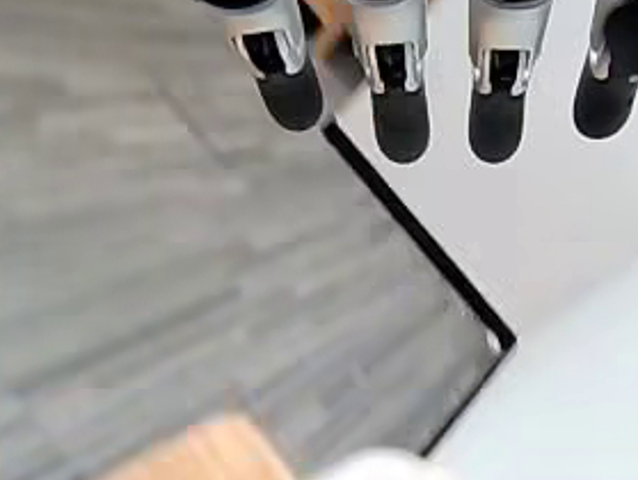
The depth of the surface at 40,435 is 83.2 cm.
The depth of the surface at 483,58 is 16.7 cm.
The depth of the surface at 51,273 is 94.1 cm.
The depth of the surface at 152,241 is 104.7 cm.
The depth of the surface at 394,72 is 17.4 cm.
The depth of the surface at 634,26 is 5.9 cm.
